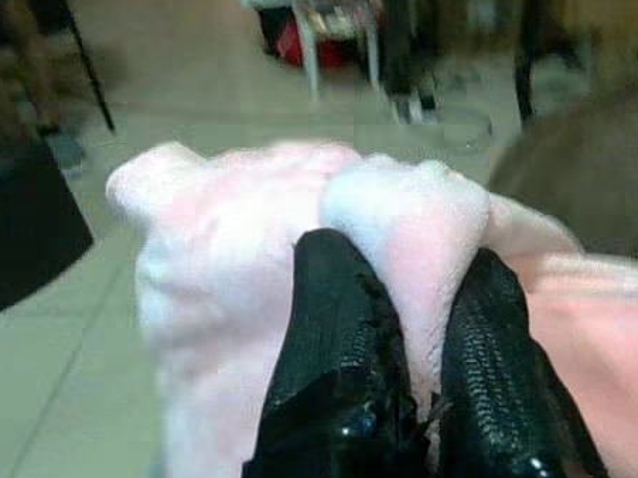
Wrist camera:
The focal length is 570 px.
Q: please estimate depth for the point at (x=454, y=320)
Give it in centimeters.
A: Approximately 6.8 cm.
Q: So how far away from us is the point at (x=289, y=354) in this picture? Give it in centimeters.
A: Depth: 6.8 cm.
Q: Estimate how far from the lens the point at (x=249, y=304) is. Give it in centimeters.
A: 12.5 cm.
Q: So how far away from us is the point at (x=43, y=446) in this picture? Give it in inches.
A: That's 42.7 in.
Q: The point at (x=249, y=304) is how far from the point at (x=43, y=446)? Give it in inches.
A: Approximately 44.5 in.
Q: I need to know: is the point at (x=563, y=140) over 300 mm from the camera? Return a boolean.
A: True
